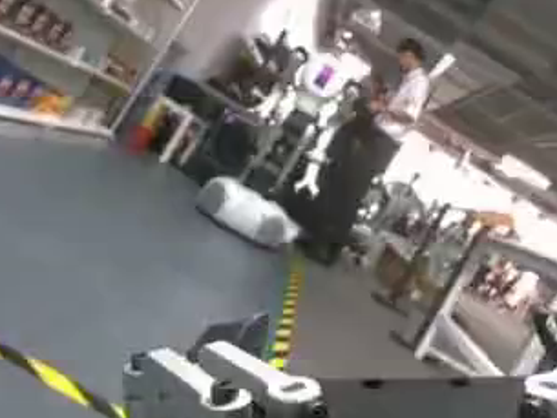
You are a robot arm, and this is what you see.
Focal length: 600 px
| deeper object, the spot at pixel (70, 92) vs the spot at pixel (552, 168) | The spot at pixel (552, 168) |
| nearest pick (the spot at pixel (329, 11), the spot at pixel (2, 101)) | The spot at pixel (2, 101) |
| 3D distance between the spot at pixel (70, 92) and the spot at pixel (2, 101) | 0.69 m |
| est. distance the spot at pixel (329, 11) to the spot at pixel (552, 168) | 3.40 m |
